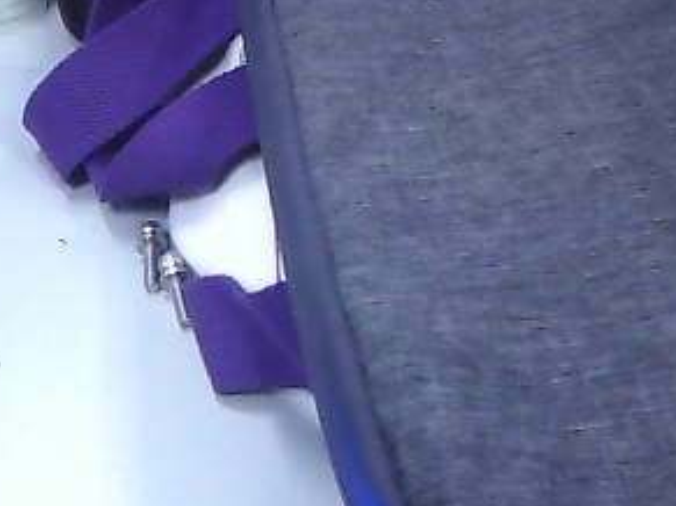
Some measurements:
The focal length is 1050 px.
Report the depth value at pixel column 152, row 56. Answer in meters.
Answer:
0.340 meters
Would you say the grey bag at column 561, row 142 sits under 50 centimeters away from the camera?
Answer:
yes
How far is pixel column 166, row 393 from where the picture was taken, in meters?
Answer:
0.278 meters
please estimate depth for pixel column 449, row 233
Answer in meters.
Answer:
0.234 meters
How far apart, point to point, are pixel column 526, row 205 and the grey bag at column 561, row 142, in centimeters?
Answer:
2.5 centimeters
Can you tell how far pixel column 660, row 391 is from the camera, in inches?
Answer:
7.7 inches
